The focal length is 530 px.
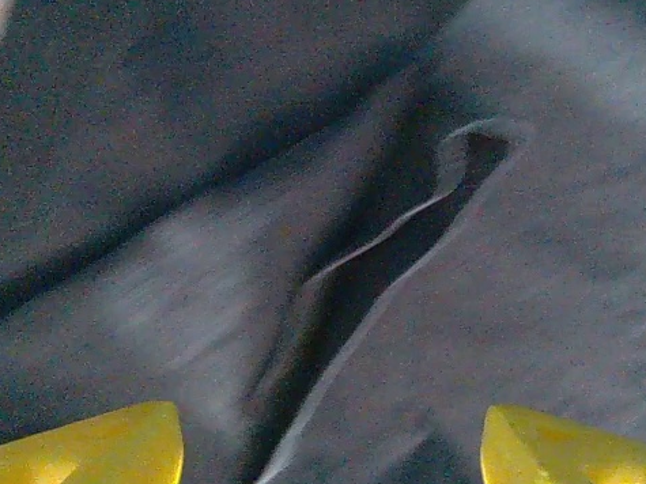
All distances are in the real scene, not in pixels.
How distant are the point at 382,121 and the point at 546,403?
0.157 m

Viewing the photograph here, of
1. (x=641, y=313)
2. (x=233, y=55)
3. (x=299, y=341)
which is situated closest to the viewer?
(x=233, y=55)

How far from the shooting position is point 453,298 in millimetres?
209

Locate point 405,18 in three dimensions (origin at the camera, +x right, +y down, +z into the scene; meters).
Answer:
(0.027, -0.072, 0.169)

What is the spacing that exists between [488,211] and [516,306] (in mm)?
46

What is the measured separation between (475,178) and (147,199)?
0.113m

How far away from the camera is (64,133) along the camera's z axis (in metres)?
0.148

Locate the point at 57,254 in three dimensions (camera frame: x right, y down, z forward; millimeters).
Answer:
(-79, 4, 157)

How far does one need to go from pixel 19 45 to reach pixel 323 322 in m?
0.126

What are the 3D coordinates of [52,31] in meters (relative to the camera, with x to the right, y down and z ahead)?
(-0.072, -0.056, 0.139)

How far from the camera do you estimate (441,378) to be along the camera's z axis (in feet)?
0.718

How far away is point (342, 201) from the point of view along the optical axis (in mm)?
180

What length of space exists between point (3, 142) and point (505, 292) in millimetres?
184

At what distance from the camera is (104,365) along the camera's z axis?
0.562 ft

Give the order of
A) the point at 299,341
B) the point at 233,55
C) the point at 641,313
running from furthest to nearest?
the point at 641,313
the point at 299,341
the point at 233,55

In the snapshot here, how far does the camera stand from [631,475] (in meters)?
0.070

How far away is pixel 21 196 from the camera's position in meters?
0.149

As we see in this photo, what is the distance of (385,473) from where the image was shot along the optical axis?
22.3 cm

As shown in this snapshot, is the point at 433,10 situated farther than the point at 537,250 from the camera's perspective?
No

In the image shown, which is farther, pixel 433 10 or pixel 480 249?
pixel 480 249

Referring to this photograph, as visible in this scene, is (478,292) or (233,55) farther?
(478,292)

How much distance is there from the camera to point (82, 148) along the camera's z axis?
0.151m

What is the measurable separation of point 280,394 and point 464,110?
122mm
